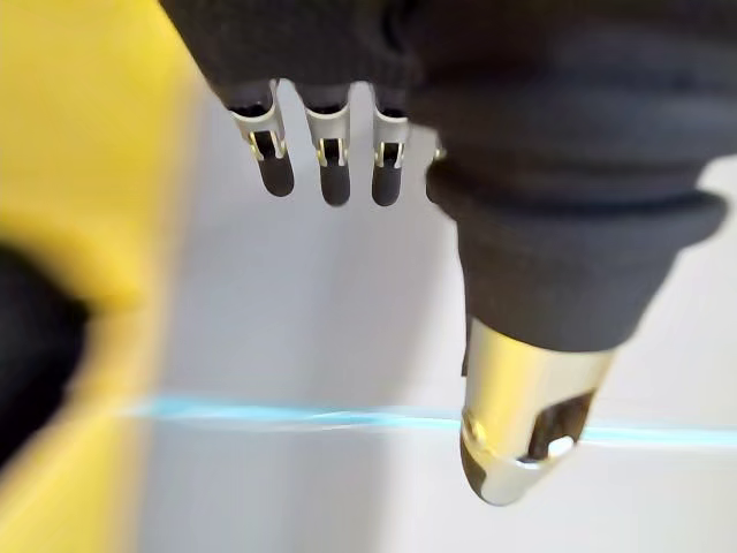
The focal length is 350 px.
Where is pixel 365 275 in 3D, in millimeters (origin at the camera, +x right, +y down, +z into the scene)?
(-17, -15, 476)

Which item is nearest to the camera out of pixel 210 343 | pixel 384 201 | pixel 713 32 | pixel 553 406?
pixel 713 32

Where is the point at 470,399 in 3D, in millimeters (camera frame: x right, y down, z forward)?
(28, 34, 104)

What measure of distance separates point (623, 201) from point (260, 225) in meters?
0.456

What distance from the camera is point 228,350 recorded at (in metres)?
0.459

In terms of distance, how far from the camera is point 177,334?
454 mm

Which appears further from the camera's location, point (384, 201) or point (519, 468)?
point (384, 201)

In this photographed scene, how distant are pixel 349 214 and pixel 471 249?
1.367 feet

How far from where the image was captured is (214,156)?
462 millimetres

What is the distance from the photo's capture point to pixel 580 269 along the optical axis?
0.064 meters

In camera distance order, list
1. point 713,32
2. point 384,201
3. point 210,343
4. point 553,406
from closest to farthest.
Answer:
point 713,32 < point 553,406 < point 384,201 < point 210,343

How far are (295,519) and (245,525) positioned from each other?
0.065m

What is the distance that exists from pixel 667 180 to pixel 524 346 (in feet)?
0.133

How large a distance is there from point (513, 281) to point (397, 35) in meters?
0.050

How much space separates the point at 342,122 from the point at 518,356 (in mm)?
100

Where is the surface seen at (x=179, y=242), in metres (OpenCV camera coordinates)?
(-0.260, -0.057, 0.457)

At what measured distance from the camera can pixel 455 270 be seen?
1.624 feet

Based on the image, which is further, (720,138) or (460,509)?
(460,509)

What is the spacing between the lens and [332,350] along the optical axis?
47.0 cm

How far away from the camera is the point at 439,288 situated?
489mm

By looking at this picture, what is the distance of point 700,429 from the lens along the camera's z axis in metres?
0.554

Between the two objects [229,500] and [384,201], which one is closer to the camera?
[384,201]

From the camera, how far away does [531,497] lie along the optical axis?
504mm
